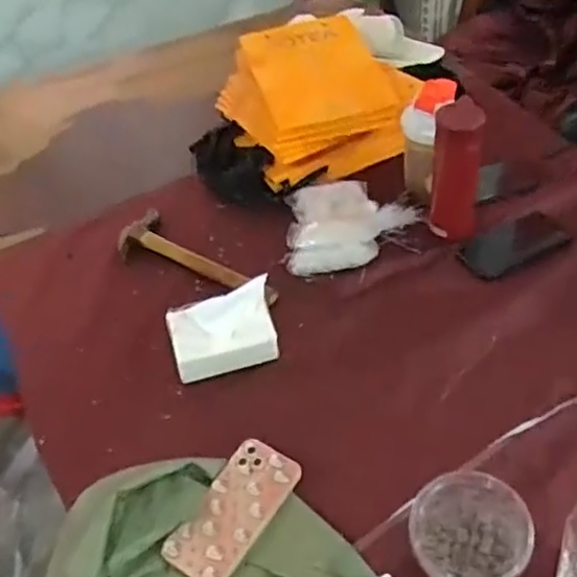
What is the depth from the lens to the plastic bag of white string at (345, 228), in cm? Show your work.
Opposite edges: (287, 234), (421, 213)
Actual size across the line of sight ~ 20.6 cm
Apparent size = sqrt((421 - 287)**2 + (234 - 213)**2) = 136 px
Focal length ~ 680 px
Distance from the camera = focal length * actual size / apparent size = 680 * 20.6 / 136 = 103.0 cm
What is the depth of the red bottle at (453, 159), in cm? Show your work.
Opposite edges: (462, 96), (451, 240)
Actual size across the line of sight ~ 21.0 cm
Apparent size = sqrt((462 - 451)**2 + (240 - 96)**2) = 144 px
Distance from the camera = focal length * actual size / apparent size = 680 * 21.0 / 144 = 99.2 cm
